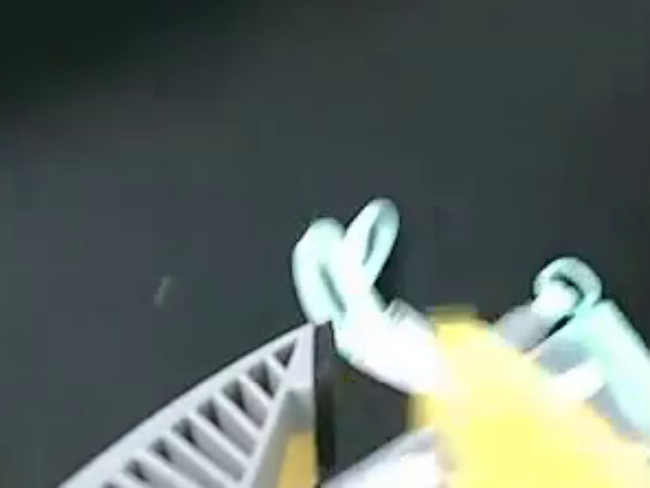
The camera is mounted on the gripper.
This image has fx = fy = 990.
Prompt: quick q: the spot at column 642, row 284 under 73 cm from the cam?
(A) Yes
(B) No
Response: A

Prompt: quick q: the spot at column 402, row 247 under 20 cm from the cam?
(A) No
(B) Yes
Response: A

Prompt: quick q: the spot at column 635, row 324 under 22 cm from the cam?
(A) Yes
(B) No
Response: B

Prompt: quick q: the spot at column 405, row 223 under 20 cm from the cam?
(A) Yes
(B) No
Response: B

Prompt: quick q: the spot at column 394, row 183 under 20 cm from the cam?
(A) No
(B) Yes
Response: A

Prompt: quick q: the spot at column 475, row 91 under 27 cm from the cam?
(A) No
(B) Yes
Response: A

